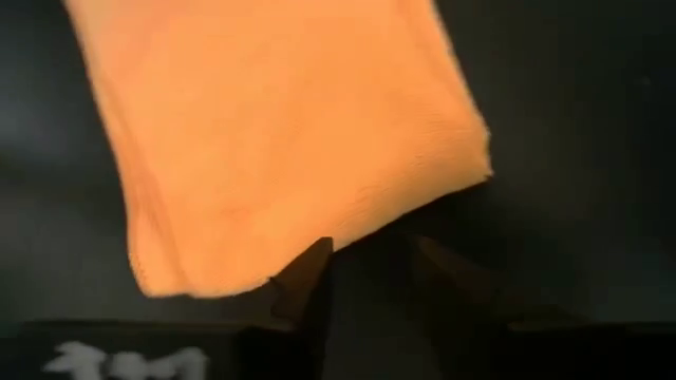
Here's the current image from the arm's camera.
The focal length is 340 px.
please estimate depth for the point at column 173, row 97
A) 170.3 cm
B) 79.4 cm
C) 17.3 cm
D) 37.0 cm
C
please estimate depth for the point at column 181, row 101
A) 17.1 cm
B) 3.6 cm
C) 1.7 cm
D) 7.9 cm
A
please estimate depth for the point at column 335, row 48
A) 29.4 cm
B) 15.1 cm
B
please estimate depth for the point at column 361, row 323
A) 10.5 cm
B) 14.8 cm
B
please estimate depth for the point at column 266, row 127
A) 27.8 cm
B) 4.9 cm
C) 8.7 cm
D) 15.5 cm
D
